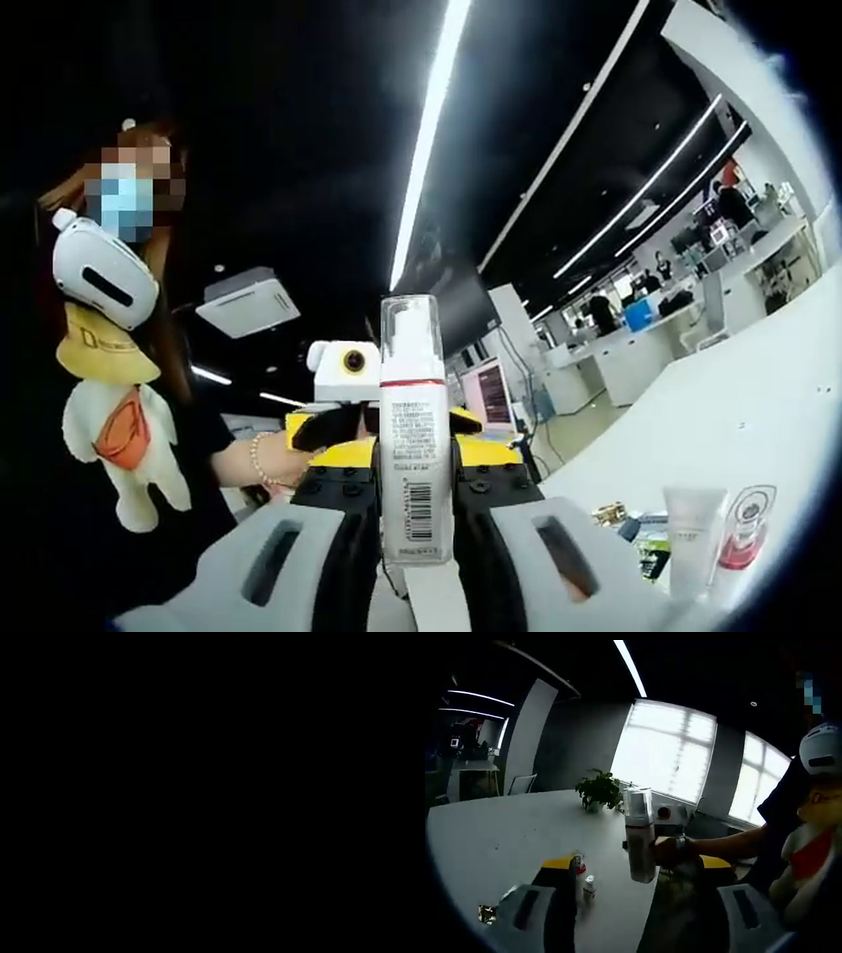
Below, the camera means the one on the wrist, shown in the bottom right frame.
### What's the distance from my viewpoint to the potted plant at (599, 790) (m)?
Approximately 1.014 m

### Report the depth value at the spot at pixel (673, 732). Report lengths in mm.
Approximately 2380 mm

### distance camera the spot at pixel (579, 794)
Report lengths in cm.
Approximately 149.5 cm

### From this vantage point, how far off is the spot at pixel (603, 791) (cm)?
Approximately 102.1 cm

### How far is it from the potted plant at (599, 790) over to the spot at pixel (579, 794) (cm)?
Approximately 61.3 cm

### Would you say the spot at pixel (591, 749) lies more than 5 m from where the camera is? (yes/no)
No

